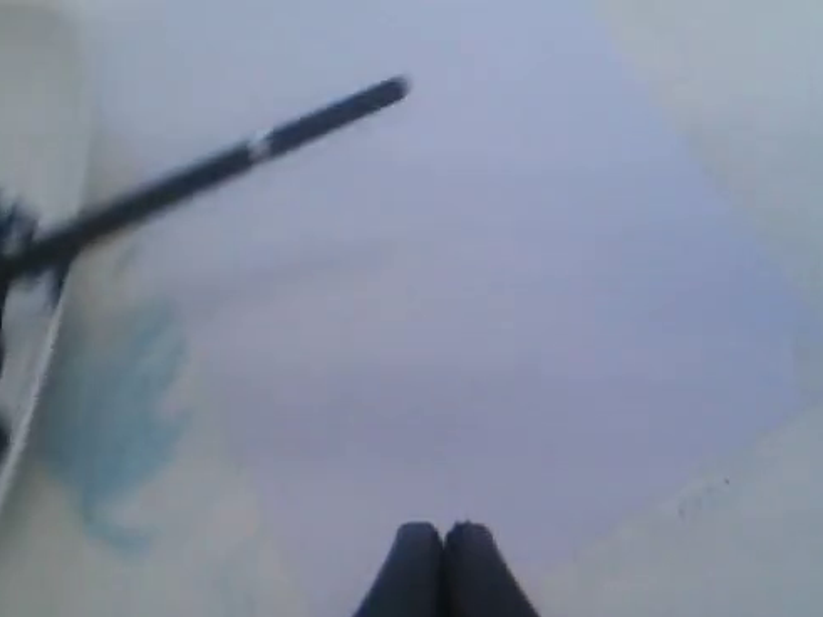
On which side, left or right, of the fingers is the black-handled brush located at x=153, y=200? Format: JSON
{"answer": "left"}
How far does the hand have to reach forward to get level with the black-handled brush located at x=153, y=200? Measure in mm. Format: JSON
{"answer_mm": 231}
